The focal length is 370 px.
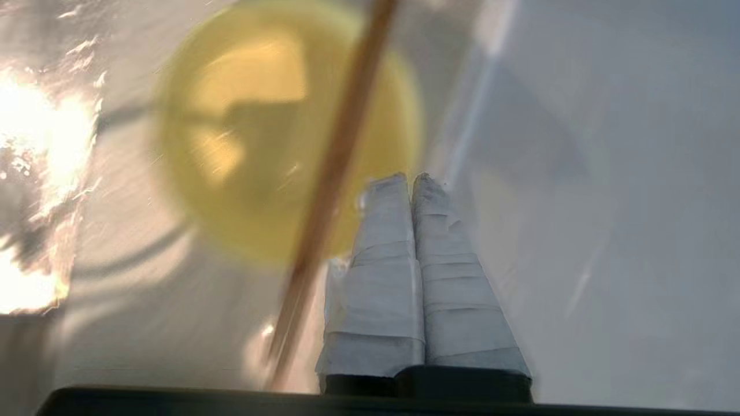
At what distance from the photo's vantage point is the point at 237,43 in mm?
189

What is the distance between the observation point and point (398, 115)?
217mm

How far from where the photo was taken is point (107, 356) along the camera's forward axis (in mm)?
220

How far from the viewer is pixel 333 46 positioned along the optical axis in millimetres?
204

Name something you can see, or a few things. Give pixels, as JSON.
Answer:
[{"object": "yellow bowl", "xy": [261, 133]}, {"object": "thin brown stick", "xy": [330, 190]}]

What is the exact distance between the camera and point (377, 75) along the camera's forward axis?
0.688 feet

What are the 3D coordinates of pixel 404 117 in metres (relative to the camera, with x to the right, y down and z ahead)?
(0.019, -0.054, 0.218)

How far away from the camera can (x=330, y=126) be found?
0.221 metres

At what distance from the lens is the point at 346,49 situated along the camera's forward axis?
0.671 feet

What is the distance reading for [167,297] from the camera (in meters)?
0.226
